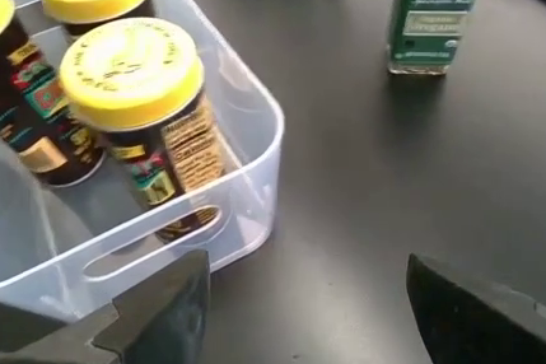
<question>Which way should the gripper drift, left or right, to steer clear of the round yellow-lidded spice jar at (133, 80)?</question>
<answer>right</answer>
<question>If you covered the right half of this photo with your hand, would most of the round yellow-lidded spice jar still be visible?</question>
<answer>yes</answer>
